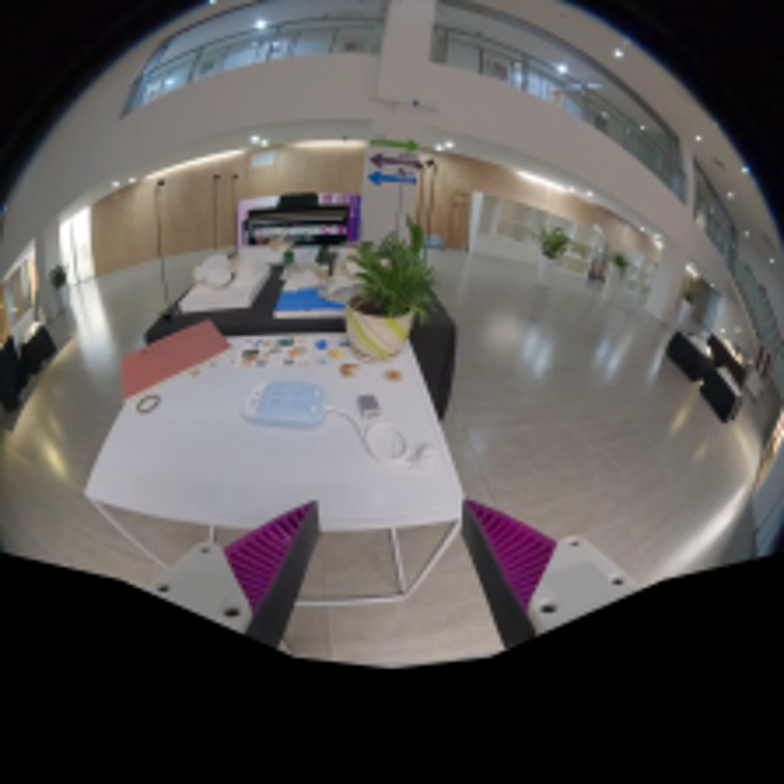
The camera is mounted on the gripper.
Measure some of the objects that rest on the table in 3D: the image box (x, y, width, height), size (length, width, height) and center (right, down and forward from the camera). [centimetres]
1. light blue power strip: [245, 382, 81, 48], [17.4, 9.9, 3.5], [-23.2, 3.4, 63.3] cm

